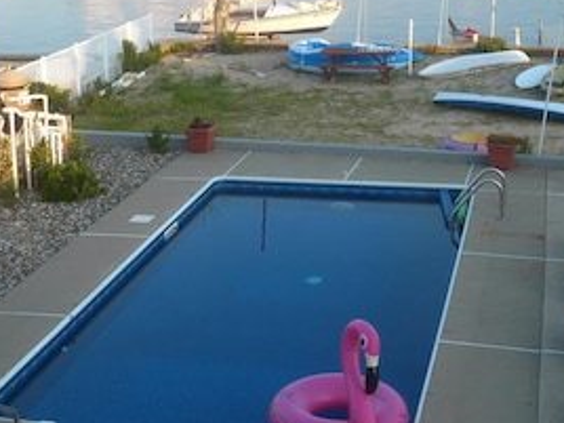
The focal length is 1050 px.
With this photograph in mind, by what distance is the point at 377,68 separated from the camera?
2104cm

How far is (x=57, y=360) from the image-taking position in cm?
877

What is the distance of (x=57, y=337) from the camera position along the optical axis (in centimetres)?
880

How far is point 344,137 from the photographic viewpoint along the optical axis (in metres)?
16.0

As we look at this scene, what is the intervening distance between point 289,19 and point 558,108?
56.7ft

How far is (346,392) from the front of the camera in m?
7.95

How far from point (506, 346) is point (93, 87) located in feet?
39.4

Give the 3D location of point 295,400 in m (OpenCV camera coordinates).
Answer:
(0.10, 1.38, 7.91)

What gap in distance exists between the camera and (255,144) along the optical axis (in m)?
14.5

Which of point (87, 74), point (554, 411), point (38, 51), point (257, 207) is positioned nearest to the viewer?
point (554, 411)

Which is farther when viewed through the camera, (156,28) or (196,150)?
(156,28)

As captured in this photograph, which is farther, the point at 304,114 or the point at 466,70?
the point at 466,70

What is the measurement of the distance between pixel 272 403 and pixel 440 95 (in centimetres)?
1110

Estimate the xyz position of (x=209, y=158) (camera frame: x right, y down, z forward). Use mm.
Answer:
(-977, -713, 14094)

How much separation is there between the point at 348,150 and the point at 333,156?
9.3 inches

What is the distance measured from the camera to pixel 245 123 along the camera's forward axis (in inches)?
670

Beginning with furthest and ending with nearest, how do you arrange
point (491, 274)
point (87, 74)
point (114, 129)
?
point (87, 74)
point (114, 129)
point (491, 274)

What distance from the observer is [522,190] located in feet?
40.6

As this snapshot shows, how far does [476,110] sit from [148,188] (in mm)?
7035

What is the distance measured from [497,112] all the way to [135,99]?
6.34 metres

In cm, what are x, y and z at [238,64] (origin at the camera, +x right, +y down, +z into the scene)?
(-95, -324, 2288)

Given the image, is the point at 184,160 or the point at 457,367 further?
the point at 184,160

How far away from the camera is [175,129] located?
1633 cm
